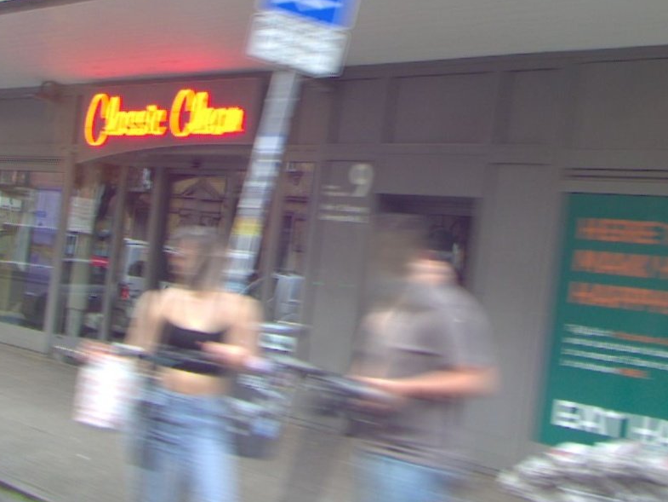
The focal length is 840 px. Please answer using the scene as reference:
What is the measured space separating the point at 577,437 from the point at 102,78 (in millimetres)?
7047

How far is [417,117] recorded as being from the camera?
7.68m

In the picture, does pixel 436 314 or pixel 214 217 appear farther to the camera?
pixel 214 217

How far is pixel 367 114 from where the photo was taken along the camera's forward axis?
8050 millimetres

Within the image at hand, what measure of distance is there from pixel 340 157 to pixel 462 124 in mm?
1346

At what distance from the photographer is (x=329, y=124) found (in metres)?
8.30

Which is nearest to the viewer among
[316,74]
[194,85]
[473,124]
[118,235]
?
[316,74]

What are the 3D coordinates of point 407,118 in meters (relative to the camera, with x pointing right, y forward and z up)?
(0.68, 7.73, 1.15)

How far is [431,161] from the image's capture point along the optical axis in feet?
24.6

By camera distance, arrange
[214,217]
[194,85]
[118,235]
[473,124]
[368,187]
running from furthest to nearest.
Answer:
[214,217] > [118,235] > [194,85] > [368,187] > [473,124]

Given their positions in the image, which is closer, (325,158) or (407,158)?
(407,158)

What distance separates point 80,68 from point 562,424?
6829 mm

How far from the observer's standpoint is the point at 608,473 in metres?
5.67

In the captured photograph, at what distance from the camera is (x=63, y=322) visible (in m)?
11.0

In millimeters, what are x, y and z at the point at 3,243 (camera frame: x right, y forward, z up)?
(-4924, 12807, 94)

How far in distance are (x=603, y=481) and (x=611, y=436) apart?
1.85 feet

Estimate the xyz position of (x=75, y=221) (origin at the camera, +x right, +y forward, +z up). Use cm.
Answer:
(-328, 1087, 35)

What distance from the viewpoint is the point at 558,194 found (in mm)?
6660

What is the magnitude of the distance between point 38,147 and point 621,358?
26.8 feet

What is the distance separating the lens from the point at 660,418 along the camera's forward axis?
19.8 feet

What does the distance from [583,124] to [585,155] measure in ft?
0.79

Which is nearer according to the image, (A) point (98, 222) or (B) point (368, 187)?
(B) point (368, 187)

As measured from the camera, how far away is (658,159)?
6243 mm
